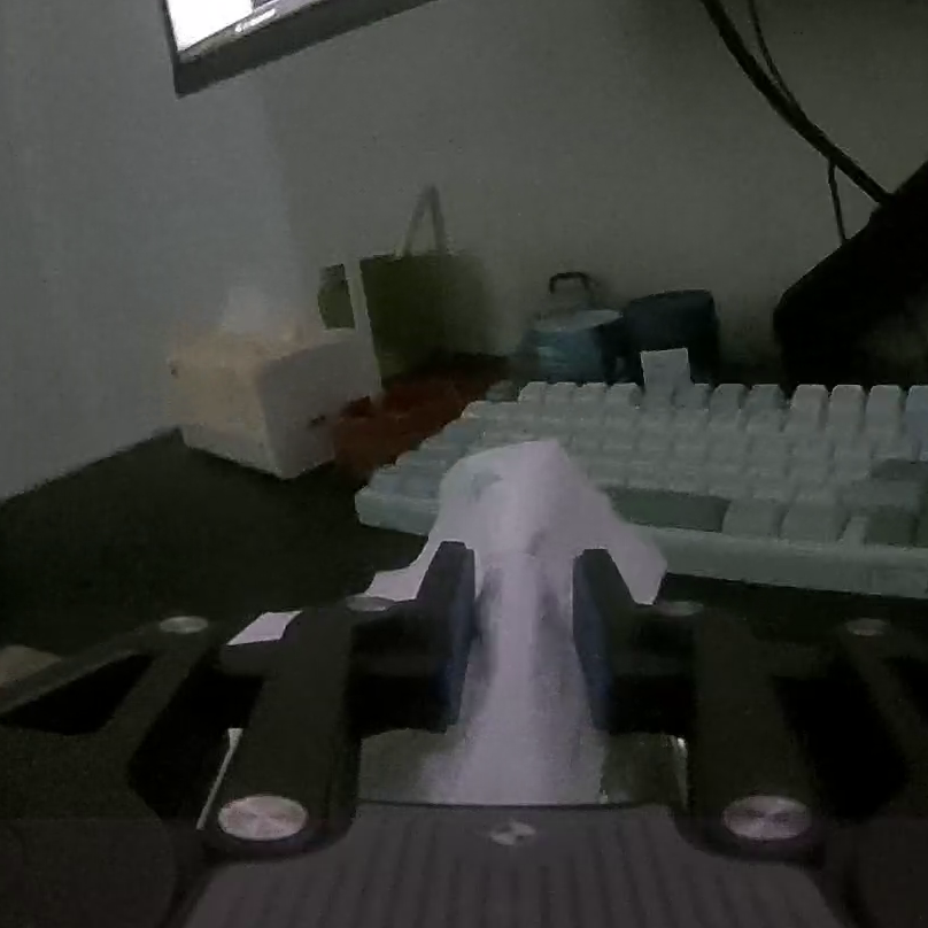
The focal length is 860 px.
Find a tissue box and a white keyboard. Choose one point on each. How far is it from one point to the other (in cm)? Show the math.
Tissue box: at (255, 401), depth: about 50.6 cm
White keyboard: at (887, 489), depth: about 30.3 cm
Offset across the image: about 30.0 cm
Depth offset = 50.6 - 30.3 = 20.3 cm
Total distance = sqrt(offset across the image^2 + depth offset^2) = sqrt(30.0^2 + 20.3^2) = 36.2 cm
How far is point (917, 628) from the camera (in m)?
0.251
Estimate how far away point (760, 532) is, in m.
0.305
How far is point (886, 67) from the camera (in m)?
0.484
